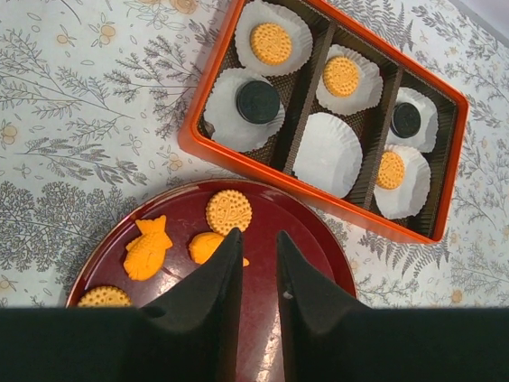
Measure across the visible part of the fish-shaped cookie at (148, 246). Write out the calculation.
Actual span ≈ 6.1 cm
Edges: (136, 279), (160, 216)
Span in pixels = √((160 - 136)² + (279 - 216)²) = 67 px
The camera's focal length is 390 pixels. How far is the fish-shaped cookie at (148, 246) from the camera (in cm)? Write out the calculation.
Distance from the camera = focal length × actual span / span in pixels = 390 × 6.1 / 67 = 35.5 cm
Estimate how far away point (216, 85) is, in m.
0.38
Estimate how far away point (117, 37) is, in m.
0.38
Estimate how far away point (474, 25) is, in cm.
60.8
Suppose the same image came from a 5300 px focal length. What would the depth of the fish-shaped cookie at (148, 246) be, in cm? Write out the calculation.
Distance from the camera = focal length × actual span / span in pixels = 5300 × 6.1 / 67 = 482.5 cm
